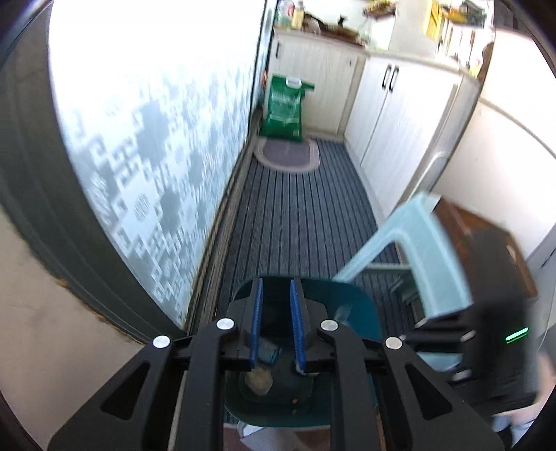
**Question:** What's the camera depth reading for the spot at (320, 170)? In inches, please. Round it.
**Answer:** The spot at (320, 170) sits 43 inches from the camera.

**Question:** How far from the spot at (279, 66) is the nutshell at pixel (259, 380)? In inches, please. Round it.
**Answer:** A straight line from the nutshell at pixel (259, 380) to the spot at (279, 66) would be 59 inches long.

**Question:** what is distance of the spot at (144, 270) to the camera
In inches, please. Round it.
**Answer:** The distance between the lens and the spot at (144, 270) is 8 inches.

